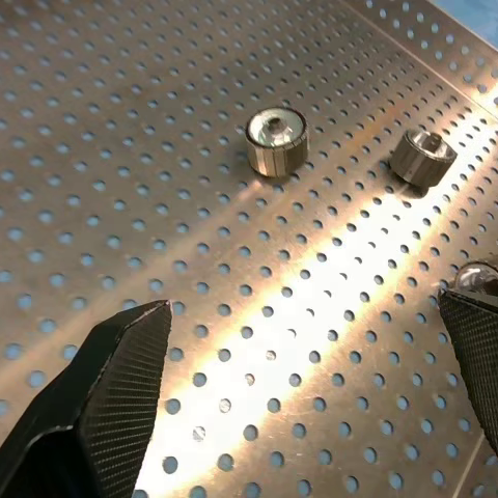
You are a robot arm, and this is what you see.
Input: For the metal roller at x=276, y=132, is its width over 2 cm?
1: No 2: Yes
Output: 2: Yes
